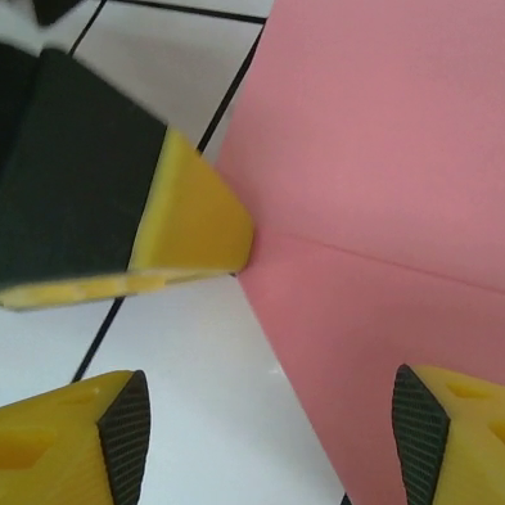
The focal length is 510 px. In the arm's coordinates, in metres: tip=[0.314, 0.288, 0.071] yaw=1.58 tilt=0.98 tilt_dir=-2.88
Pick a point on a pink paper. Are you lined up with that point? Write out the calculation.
Pink paper: at (345, 318)
Where the gripper would land if lowered straight down: (346, 418)
Offset right in the image ≈ 0.002 m
Offset up in the image ≈ 0.028 m
Image right, in the arm's axes = (cos(yaw), sin(yaw)) = (cos(1.58), sin(1.58)) = (-0.009, 1.000)
Image up, in the arm's axes = (-sin(yaw), cos(yaw)) = (-1.000, -0.009)
Move = offset right · image right + offset up · image up = 0.002 · (-0.009, 1.000) + 0.028 · (-1.000, -0.009) = (-0.028, 0.002) m
Target = tip + move = (0.314, 0.288) + (-0.028, 0.002) = (0.286, 0.290) m
Distance to move = √((-0.028)² + 0.002²) = 0.028 m
Lined up (within 0.02 m)? 0.028 ≥ 0.02, so no
